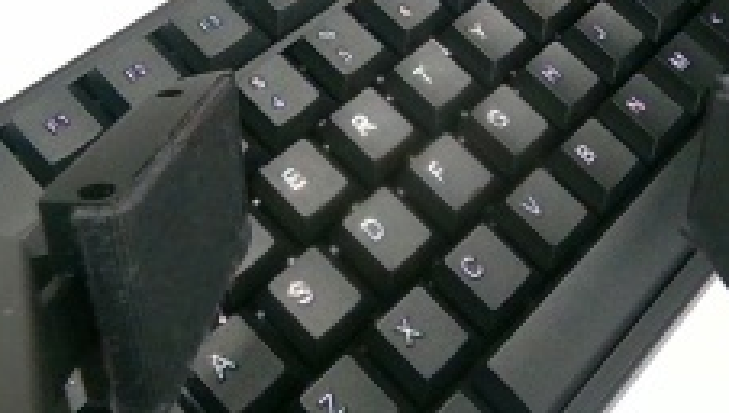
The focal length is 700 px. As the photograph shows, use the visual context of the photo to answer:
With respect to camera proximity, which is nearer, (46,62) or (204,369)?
(204,369)

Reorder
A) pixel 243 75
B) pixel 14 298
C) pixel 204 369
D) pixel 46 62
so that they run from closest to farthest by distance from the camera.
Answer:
pixel 14 298, pixel 204 369, pixel 243 75, pixel 46 62

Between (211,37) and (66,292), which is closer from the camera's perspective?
(66,292)

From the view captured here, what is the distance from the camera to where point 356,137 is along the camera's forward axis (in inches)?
5.75

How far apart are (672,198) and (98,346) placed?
0.394 ft

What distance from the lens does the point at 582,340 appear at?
0.14 metres

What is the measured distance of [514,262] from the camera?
13.9 centimetres

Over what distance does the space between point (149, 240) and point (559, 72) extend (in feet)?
0.35

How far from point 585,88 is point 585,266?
42 mm

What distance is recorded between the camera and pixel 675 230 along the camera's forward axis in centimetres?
14.7

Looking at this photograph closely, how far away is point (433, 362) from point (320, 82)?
6.6cm

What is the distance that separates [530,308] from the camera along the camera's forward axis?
0.461ft

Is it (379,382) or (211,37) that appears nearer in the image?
(379,382)

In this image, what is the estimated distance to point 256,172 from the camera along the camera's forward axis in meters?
0.14

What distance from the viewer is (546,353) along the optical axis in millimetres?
133

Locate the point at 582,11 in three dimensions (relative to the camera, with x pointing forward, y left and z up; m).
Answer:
(0.170, -0.054, 0.049)

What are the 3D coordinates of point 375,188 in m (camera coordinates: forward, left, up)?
(0.146, -0.003, 0.004)

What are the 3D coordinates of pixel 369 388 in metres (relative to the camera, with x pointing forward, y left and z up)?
(0.128, -0.001, -0.033)

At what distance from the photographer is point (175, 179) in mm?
88

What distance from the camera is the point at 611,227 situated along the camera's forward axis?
0.14 metres

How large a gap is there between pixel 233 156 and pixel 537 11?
0.09 metres

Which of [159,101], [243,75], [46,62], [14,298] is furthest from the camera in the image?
[46,62]

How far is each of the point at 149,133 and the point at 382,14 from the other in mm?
84
